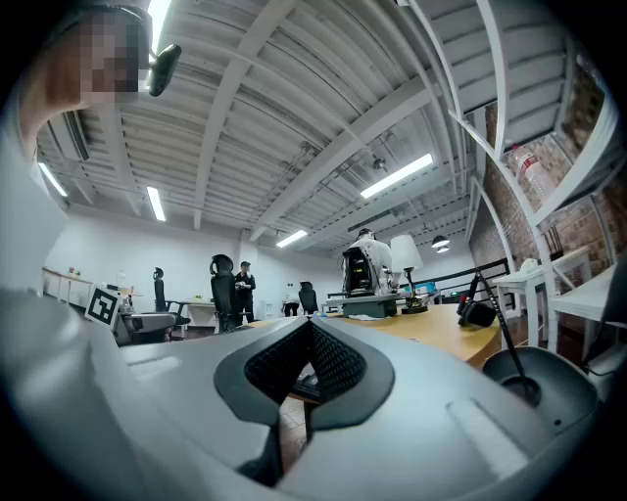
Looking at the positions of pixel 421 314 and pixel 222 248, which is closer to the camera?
pixel 421 314

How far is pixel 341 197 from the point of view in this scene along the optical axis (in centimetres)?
324.5

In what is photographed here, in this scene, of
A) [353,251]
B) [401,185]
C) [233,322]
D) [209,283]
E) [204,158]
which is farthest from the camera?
[209,283]

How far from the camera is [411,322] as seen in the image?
16.79 inches

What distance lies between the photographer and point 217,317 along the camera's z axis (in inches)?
39.87

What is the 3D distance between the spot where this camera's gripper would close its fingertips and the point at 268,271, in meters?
4.773

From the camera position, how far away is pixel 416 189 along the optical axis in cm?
267.3

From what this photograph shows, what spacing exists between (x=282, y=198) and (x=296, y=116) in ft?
5.207

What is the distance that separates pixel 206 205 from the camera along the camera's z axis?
3.133 m

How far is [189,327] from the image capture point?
2639mm

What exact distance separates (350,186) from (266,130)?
1.898 metres

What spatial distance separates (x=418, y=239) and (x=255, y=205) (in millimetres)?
5533

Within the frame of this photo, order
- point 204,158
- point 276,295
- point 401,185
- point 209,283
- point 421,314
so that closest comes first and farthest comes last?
point 421,314
point 204,158
point 401,185
point 209,283
point 276,295

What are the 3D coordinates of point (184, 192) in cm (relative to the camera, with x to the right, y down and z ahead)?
(-291.4, -125.5, 261.6)

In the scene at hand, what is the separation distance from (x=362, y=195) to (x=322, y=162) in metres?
0.832

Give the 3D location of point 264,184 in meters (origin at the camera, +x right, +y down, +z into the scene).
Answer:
(-0.977, -1.261, 2.745)

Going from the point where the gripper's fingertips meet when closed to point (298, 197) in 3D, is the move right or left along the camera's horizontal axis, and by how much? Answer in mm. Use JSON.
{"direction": "left", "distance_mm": 272}

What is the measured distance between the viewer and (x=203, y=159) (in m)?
1.746

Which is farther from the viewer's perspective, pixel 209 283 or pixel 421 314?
pixel 209 283

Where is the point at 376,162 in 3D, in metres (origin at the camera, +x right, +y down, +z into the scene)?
(0.866, -1.149, 1.755)

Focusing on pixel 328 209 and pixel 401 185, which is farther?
pixel 328 209

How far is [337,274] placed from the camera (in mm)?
6208

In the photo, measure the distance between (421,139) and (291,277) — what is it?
500.6cm

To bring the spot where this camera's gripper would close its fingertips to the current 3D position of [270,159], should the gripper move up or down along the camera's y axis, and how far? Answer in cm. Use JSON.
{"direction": "up", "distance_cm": 151.6}

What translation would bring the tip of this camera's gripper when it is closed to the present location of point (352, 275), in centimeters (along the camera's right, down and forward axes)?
(39.4, 22.5, 130.8)

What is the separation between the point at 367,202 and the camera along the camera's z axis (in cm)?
343.2

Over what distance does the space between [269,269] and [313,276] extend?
1749 millimetres
